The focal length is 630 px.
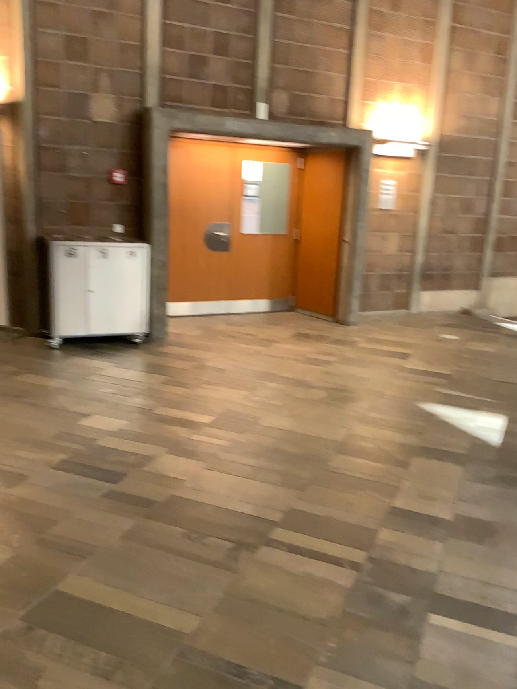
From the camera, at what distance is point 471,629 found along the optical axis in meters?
2.36

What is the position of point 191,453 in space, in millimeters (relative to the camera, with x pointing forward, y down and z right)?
(3799, 649, -401)

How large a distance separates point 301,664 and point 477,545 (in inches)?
46.6

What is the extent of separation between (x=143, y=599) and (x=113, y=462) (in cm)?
128

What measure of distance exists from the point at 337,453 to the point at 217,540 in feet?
4.05

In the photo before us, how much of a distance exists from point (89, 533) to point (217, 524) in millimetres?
581

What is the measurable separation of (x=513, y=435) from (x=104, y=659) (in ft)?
10.3

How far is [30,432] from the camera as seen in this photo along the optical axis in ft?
13.1

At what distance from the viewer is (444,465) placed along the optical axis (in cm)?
377

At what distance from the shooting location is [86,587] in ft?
8.17

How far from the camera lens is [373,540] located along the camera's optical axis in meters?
2.94

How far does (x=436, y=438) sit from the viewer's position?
4.18 meters

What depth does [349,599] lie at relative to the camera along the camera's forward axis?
250cm

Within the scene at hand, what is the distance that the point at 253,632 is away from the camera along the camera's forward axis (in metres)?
2.29

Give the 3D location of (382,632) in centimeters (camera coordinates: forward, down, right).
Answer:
(232, 105, 45)

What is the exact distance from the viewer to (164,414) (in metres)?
4.42

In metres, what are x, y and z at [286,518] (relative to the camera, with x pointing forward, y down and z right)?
(3.09, 0.85, 0.14)

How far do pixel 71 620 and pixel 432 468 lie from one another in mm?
2225
